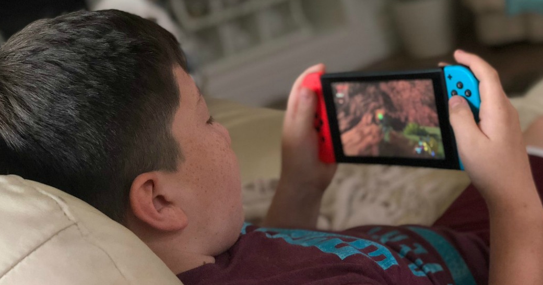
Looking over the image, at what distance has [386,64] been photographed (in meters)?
3.04

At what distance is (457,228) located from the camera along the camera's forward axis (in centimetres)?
92

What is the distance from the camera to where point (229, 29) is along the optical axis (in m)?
2.93

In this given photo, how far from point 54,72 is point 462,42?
2.84 m

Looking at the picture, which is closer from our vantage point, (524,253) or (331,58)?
(524,253)

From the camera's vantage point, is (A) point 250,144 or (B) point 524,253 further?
(A) point 250,144

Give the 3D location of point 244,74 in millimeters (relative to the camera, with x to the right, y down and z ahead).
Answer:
(-133, -336, 2850)

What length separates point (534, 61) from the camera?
2.44 metres

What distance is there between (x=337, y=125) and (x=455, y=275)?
0.85ft

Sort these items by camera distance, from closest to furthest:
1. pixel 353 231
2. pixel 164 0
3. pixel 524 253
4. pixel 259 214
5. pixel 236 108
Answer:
1. pixel 524 253
2. pixel 353 231
3. pixel 259 214
4. pixel 236 108
5. pixel 164 0

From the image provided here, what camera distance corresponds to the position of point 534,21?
101 inches

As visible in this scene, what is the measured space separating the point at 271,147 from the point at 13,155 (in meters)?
0.69

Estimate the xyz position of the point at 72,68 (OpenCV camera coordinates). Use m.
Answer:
(-0.17, -0.07, 0.50)

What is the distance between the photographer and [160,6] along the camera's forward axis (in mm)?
1641

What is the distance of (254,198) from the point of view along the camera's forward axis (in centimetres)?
107

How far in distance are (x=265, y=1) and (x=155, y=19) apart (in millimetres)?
1409

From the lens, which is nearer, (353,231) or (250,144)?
(353,231)

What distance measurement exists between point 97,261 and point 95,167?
0.14 metres

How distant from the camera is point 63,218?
40 centimetres

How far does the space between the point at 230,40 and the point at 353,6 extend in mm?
690

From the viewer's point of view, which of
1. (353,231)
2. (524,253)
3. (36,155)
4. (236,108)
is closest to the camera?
(36,155)

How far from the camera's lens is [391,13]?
3179mm

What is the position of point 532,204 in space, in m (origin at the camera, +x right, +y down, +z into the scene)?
(0.30, 0.07, 0.68)
